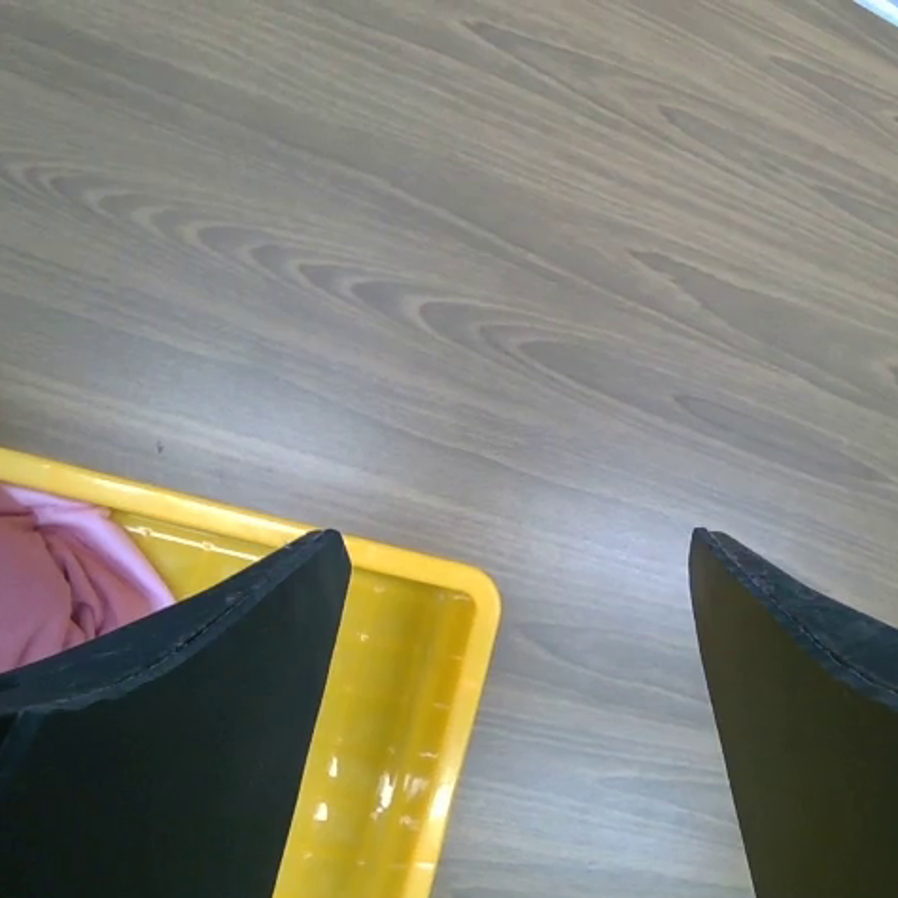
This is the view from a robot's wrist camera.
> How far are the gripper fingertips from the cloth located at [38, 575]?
23 cm
